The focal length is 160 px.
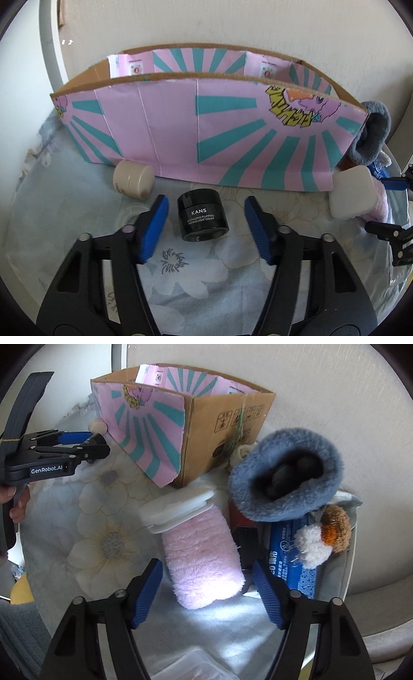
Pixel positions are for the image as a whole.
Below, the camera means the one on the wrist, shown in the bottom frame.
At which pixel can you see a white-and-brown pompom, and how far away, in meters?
(323, 541), 0.118 meters

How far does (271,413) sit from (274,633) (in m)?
0.285

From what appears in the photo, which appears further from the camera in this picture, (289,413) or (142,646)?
(289,413)

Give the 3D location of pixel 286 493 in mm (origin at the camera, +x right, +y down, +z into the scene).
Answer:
(66, -23, 120)

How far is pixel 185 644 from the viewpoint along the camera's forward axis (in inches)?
3.73

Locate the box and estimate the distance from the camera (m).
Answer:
(165,429), 0.113 m

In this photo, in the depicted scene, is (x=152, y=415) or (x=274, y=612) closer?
(x=274, y=612)

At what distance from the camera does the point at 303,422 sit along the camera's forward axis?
16.3 centimetres

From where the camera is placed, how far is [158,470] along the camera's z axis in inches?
5.97

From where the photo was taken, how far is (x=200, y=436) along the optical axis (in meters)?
0.119

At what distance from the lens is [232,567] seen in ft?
0.342

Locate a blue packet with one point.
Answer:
(292,564)

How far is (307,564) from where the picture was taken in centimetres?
9.8

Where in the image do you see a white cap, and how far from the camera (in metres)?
[178, 507], 0.108 metres

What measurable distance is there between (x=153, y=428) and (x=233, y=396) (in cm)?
7.7

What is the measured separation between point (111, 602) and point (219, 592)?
2.74 inches

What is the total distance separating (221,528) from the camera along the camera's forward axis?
11.3 centimetres

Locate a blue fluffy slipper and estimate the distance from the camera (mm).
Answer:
(286, 481), 116 mm

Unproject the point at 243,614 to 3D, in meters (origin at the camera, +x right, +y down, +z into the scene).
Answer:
(0.030, 0.079, 0.114)

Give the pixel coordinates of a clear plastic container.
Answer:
(191, 667)

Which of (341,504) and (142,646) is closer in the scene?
(142,646)

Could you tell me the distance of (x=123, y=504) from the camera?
0.479 feet

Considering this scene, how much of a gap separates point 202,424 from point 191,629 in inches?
6.29
